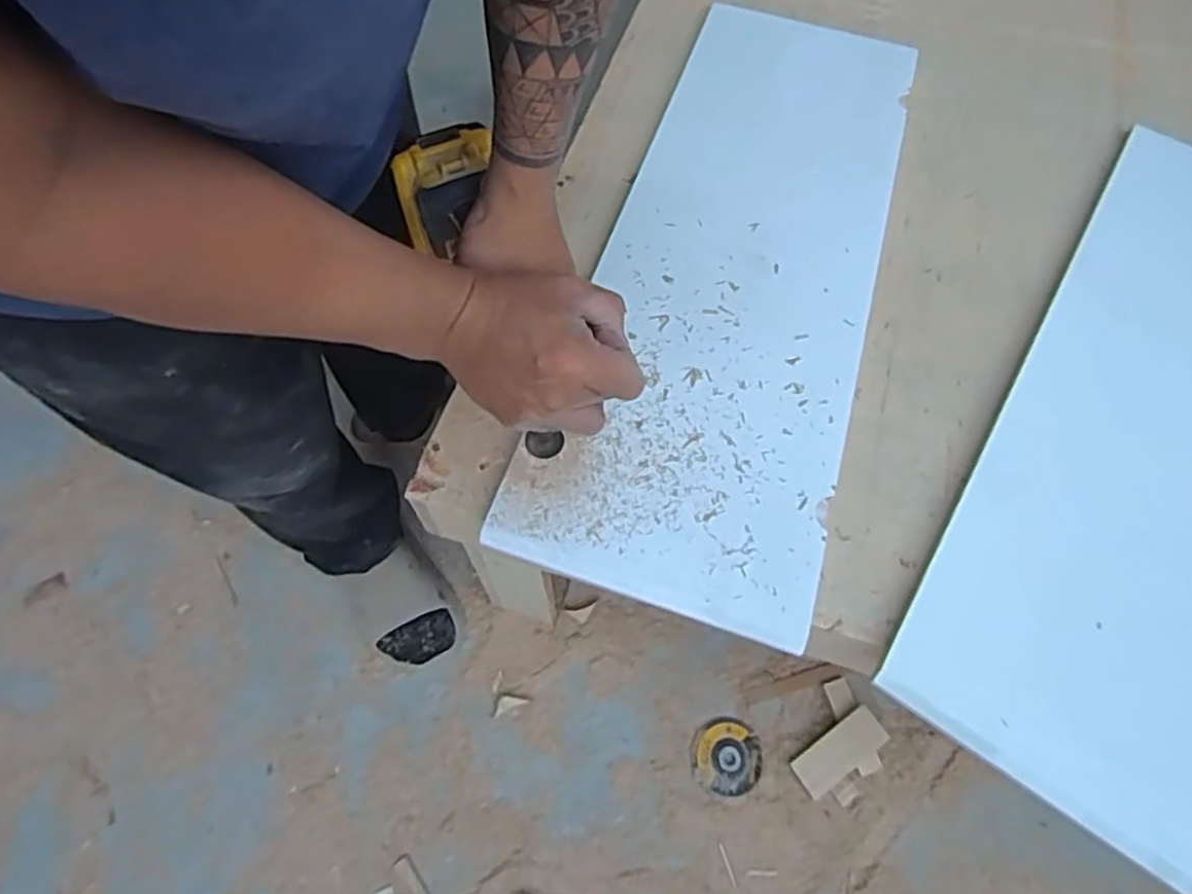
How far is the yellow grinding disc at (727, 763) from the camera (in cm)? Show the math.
Opposite edges: (727, 717), (727, 798)
Physical size ≈ 10.7 cm
Size in pixels = 798 - 717 = 81 px
Focal length ≈ 750 px
Depth = focal length × physical size / size in pixels = 750 × 10.7 / 81 = 99.1 cm
